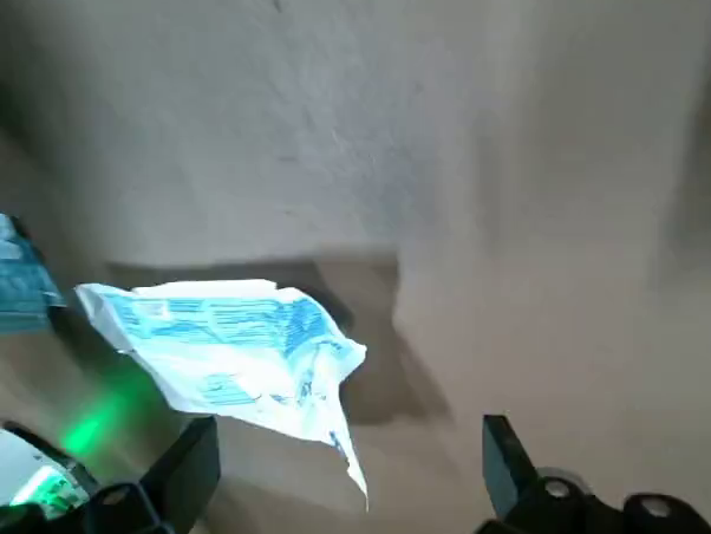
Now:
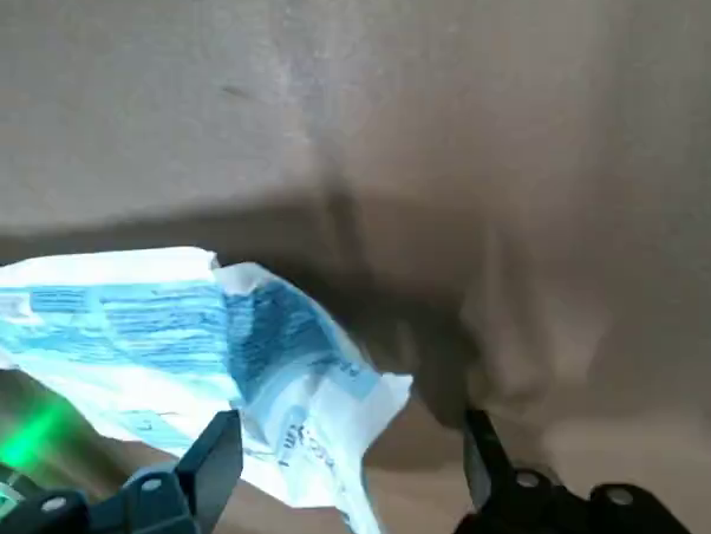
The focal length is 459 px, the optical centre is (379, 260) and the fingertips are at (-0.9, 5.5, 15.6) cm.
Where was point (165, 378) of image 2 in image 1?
[238, 351]
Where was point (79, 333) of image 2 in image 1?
[192, 324]
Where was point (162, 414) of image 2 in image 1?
[231, 375]
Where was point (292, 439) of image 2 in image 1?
[305, 391]
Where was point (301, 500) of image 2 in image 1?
[309, 433]
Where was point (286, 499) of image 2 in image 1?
[299, 434]
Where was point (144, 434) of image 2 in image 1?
[212, 394]
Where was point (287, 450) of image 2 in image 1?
[302, 397]
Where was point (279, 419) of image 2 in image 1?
[299, 377]
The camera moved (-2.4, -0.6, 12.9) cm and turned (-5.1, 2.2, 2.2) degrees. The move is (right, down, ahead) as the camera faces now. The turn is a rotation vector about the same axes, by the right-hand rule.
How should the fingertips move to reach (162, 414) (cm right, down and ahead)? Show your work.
In image 1: (231, 375)
Lens distortion: small
Without the rotation = (231, 375) rotated by (5.1, -2.2, -2.2) degrees = (218, 339)
Parallax in y = 339 - 414 = -75 px
Pixels from centre = 339 - 260 = 79 px
Depth = (focal length * move down - pixels from centre * move ahead) / parallax = (459 * (-0.6) - 79 * 12.9) / (-75) = (-275.4 - 1019.1) / (-75) = -1294.5 / (-75) = 17.3 cm
Right of the camera = (x - centre x) * depth / focal length = (162 - 379) * 17.3 / 459 = -8.2 cm
Down from the camera = (y - centre y) * depth / focal length = (414 - 260) * 17.3 / 459 = 5.8 cm
From the fingertips = (right, down, depth) - fingertips = (-8.2, 5.8, 17.3) - (-0.9, 5.5, 15.6) = (-7.3, 0.3, 1.7) cm
Would the fingertips close on that exact spot? no
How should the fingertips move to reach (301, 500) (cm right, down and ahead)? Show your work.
In image 1: (309, 433)
Lens distortion: small
Without the rotation = (309, 433) rotated by (5.1, -2.2, -2.2) degrees = (299, 391)
Parallax in y = 391 - 500 = -109 px
Pixels from centre = 391 - 260 = 131 px
Depth = (focal length * move down - pixels from centre * move ahead) / parallax = (459 * (-0.6) - 131 * 12.9) / (-109) = (-275.4 - 1689.9) / (-109) = -1965.3 / (-109) = 18.0 cm
Right of the camera = (x - centre x) * depth / focal length = (301 - 379) * 18.0 / 459 = -3.1 cm
Down from the camera = (y - centre y) * depth / focal length = (500 - 260) * 18.0 / 459 = 9.4 cm
From the fingertips = (right, down, depth) - fingertips = (-3.1, 9.4, 18.0) - (-0.9, 5.5, 15.6) = (-2.2, 3.9, 2.4) cm
Would the fingertips close on that exact spot? no
